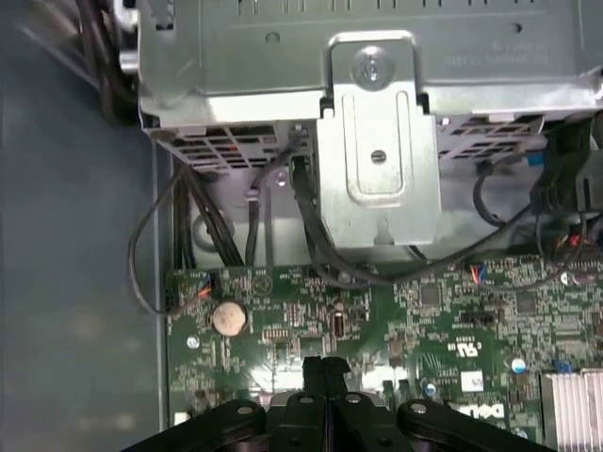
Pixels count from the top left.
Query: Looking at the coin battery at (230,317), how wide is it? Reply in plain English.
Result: Somewhere near 21 mm.
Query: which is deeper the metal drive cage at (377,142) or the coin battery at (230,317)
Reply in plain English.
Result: The coin battery, by depth.
